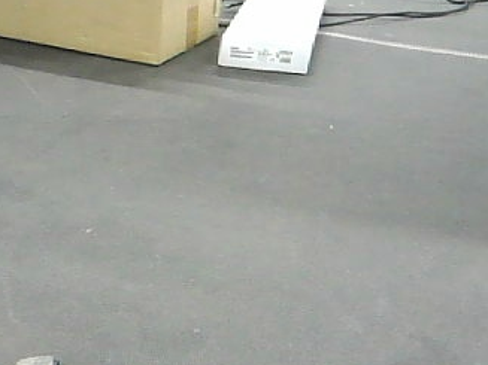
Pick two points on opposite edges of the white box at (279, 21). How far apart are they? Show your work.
Real span ≈ 13.8 cm
Edge pixels: (234, 17), (318, 26)
Span in pixels = √((318 - 234)² + (26 - 17)²) = 84 px
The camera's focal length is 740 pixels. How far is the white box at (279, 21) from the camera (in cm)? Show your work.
Depth = focal length · real span / span in pixels = 740 · 13.8 / 84 = 121.6 cm
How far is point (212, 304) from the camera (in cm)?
59.5
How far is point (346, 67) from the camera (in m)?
1.180
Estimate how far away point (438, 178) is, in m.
0.829
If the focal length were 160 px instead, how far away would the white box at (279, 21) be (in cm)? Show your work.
Depth = focal length · real span / span in pixels = 160 · 13.8 / 84 = 26.3 cm
